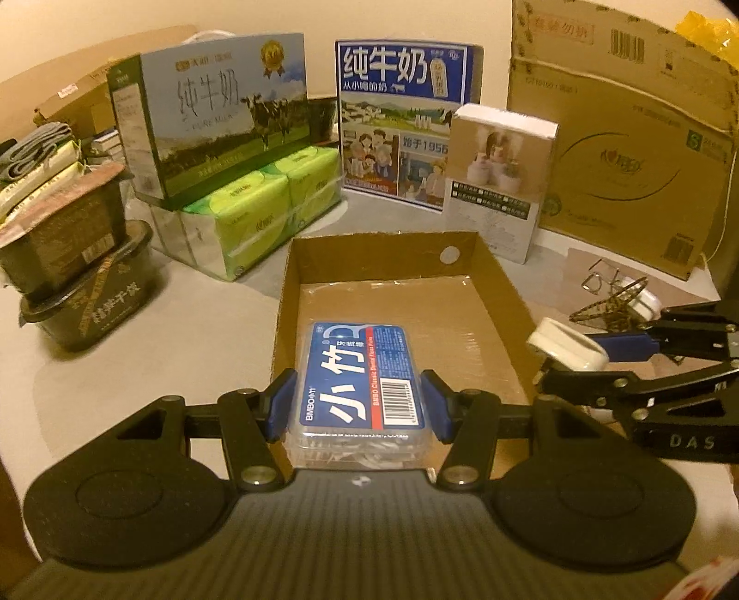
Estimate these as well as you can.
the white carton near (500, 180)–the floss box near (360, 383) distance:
35cm
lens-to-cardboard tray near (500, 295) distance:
32cm
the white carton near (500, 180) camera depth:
38cm
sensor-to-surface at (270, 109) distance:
42cm
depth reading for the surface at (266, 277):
41cm
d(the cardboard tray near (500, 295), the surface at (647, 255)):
35cm
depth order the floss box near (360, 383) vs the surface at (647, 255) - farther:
The surface at (647, 255)
